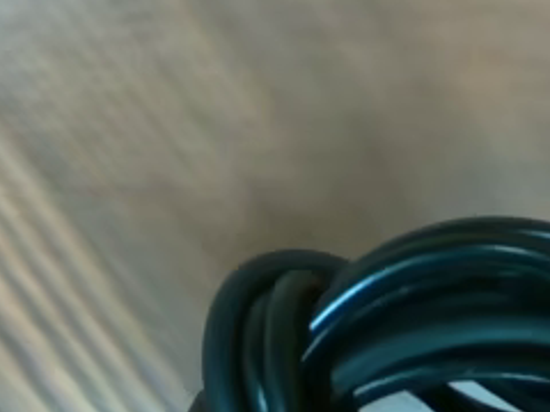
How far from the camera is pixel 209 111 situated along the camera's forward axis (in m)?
0.129

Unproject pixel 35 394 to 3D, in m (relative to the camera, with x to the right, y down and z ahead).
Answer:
(-0.044, 0.035, 0.140)

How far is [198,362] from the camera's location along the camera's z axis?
0.143 m

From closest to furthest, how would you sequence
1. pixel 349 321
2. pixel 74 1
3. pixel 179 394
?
pixel 349 321 < pixel 74 1 < pixel 179 394

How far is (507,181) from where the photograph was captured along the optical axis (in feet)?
0.463

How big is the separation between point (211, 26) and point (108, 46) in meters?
0.018

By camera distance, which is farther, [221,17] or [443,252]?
[221,17]

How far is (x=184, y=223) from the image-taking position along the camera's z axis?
134mm

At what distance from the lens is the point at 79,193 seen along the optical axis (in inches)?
5.12

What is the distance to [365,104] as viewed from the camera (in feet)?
0.436

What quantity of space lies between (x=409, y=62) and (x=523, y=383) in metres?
0.060

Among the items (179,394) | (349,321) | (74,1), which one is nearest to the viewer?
(349,321)

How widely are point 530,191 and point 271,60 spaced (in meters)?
0.056

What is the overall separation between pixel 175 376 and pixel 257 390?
2.35 inches

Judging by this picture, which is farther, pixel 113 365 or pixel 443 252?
pixel 113 365

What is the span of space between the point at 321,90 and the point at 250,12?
0.061 ft

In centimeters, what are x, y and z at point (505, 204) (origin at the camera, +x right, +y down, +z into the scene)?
(4.4, 0.0, 14.2)

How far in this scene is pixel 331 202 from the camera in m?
0.137

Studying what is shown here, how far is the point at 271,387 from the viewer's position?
8.6 cm

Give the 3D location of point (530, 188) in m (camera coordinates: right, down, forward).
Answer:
(0.049, -0.003, 0.142)

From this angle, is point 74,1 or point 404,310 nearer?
point 404,310

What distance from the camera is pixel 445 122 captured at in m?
0.136

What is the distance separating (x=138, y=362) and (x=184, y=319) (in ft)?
0.040
